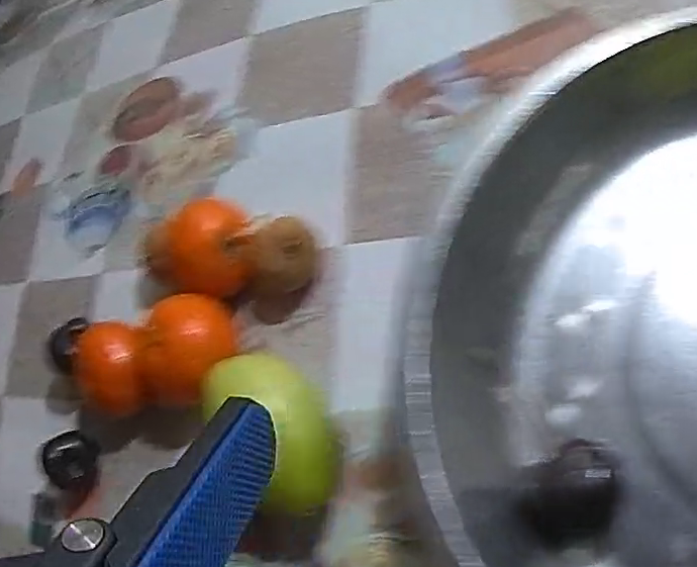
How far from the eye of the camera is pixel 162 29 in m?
0.34

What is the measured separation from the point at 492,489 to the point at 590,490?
0.03m

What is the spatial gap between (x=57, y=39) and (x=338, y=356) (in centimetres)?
35.4

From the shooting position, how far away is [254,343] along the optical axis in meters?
0.23

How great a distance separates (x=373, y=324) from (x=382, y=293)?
0.038ft

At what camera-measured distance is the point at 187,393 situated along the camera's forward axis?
0.21m

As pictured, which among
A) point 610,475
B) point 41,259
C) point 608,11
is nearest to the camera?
point 610,475

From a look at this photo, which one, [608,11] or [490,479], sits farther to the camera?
[608,11]

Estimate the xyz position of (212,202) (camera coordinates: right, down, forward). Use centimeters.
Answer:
(-5.2, -2.9, 22.7)

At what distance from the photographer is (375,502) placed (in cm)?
19.0

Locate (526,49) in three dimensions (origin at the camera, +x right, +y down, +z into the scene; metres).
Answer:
(0.069, -0.094, 0.228)

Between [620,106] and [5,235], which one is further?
[5,235]

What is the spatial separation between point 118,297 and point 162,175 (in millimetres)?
61

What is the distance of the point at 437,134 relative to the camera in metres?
0.23

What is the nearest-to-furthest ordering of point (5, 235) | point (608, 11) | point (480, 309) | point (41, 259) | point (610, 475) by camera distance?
point (610, 475)
point (480, 309)
point (608, 11)
point (41, 259)
point (5, 235)

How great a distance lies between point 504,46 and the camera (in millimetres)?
233

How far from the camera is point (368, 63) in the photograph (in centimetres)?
25.9

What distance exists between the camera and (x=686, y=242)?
175 mm

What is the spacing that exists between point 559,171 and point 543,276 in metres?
0.04

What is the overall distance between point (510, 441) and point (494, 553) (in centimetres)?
3.7

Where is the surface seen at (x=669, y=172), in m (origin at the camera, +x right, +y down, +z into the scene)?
(0.106, -0.037, 0.185)

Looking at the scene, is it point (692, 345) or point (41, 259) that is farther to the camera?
point (41, 259)

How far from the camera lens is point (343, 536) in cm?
19.0
